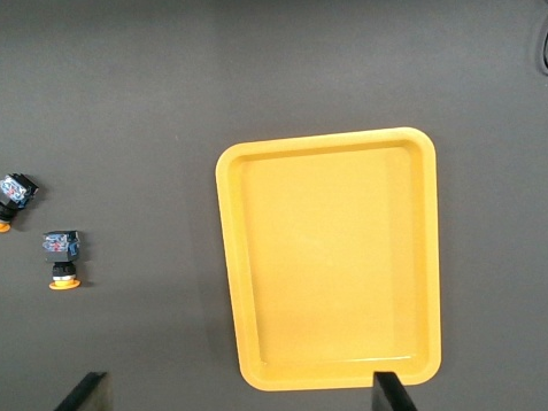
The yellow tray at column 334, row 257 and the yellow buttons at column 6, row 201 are 18 inches apart.
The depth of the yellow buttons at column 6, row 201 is 23 inches.
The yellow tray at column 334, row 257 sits 23 inches from the camera.
